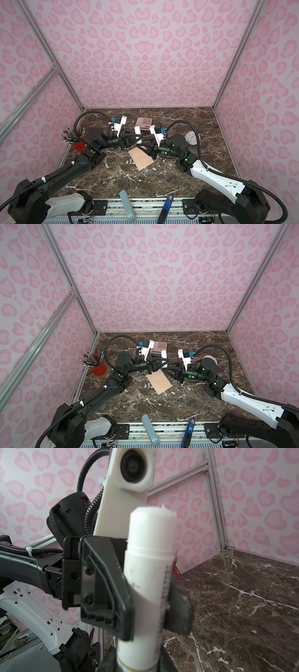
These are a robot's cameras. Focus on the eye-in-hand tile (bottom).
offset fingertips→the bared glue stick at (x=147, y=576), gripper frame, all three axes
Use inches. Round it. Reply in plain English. The fingertips will meet the bared glue stick at (x=147, y=576) after a gripper-frame move of 0 inches to the right, 2 inches up and 0 inches back.
